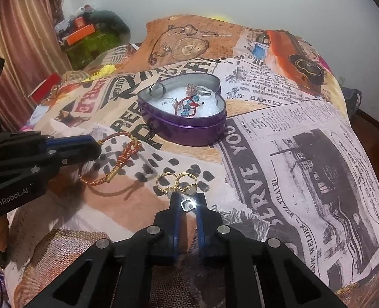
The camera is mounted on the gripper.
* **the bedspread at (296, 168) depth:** 12.8 cm.
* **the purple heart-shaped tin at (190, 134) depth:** 14.8 cm.
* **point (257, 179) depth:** 12.7 cm.
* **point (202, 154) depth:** 15.0 cm.
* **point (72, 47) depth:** 100.2 cm.
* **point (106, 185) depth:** 12.4 cm.
